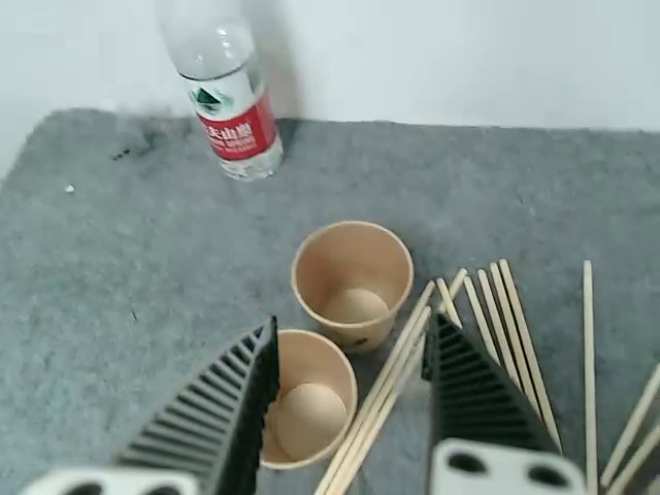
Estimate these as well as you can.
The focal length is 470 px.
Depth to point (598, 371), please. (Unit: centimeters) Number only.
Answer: 31.7
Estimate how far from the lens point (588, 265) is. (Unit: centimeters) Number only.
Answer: 34.9
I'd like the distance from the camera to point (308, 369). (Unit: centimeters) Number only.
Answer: 31.8
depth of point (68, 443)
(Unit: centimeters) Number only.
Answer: 35.2
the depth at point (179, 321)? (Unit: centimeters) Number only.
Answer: 38.3
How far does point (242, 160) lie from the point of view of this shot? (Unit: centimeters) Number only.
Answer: 43.4
